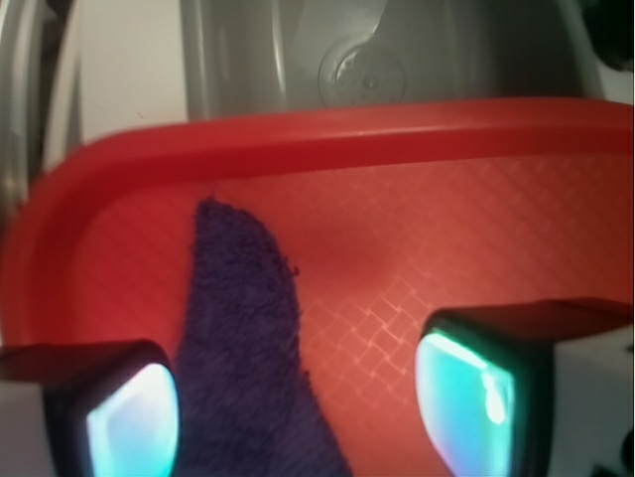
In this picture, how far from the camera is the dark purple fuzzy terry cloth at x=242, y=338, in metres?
0.106m
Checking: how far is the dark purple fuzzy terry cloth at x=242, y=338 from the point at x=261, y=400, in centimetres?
2.2cm
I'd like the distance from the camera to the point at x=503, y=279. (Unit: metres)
0.122m
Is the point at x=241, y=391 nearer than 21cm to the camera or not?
Yes
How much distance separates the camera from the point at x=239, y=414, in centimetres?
10.6cm
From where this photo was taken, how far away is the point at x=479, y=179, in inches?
4.8in
